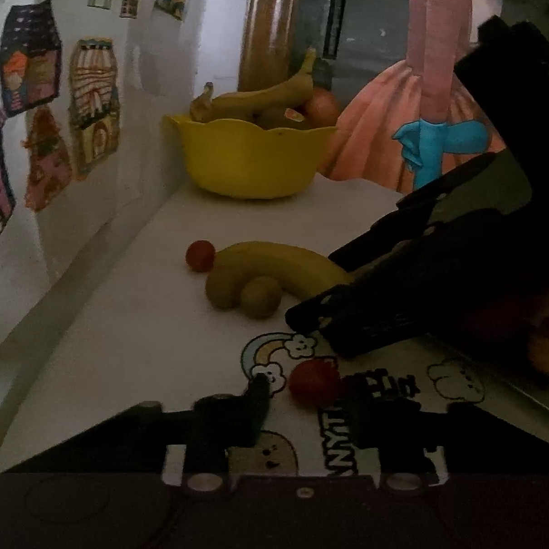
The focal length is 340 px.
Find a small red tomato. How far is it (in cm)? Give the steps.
Position in the image: (314, 383)
Endpoints: (289, 391), (340, 376)
Apparent size = √((340 - 289)² + (391 - 376)²) = 53 px
True size ≈ 2.6 cm
Depth = focal length × true size / apparent size = 340 × 2.6 / 53 = 16.7 cm
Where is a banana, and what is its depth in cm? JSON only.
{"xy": [274, 262], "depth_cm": 23.8}
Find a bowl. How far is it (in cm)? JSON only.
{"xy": [252, 163], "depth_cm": 34.1}
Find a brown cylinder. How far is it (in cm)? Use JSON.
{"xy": [274, 40], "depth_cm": 40.0}
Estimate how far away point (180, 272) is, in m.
0.255
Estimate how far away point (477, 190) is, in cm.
13.0
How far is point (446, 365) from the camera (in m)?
0.209
